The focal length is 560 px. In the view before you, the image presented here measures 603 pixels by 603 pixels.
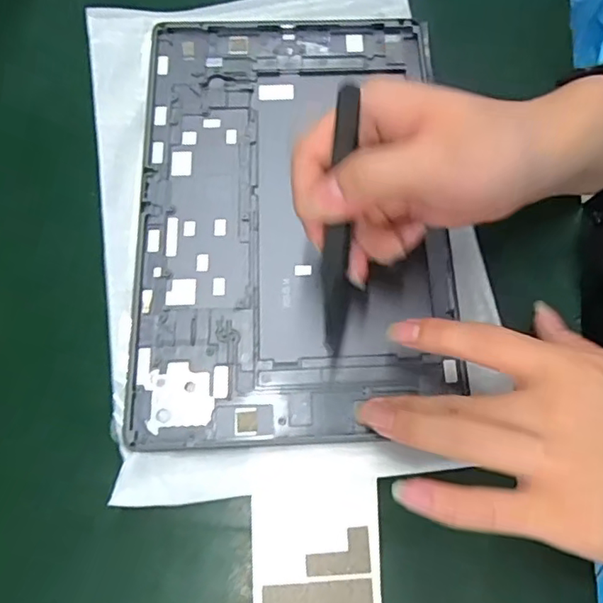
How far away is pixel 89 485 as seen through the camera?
0.271 meters

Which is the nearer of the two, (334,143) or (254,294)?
(334,143)

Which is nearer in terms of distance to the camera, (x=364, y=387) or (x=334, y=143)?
(x=334, y=143)

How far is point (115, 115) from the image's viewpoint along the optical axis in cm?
32.8

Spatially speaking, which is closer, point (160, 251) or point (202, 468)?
point (202, 468)

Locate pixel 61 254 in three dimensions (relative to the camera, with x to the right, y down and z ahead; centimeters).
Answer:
(-13.0, -2.6, 30.8)

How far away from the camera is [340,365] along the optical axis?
0.927ft

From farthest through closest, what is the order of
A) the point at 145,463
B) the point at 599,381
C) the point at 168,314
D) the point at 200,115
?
the point at 200,115
the point at 168,314
the point at 145,463
the point at 599,381

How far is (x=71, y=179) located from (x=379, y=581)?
10.49 inches

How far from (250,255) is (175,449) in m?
0.106

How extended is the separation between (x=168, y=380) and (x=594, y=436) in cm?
19.2

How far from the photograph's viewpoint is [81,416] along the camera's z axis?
0.929 feet

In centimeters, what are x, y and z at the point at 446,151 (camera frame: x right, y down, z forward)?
(5.7, -5.9, 21.6)

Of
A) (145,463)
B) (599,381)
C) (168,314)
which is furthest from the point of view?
(168,314)

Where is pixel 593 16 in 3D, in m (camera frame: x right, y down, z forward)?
(0.365, -0.356, 0.674)

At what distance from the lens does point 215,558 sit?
0.862 ft

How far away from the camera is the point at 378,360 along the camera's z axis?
0.283 metres

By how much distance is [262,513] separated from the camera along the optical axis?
260mm

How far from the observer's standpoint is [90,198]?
1.038 feet

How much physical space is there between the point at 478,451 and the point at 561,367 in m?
0.049

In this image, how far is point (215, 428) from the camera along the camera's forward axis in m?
0.273

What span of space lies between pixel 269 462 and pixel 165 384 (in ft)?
0.213

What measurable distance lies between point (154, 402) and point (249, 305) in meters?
0.068
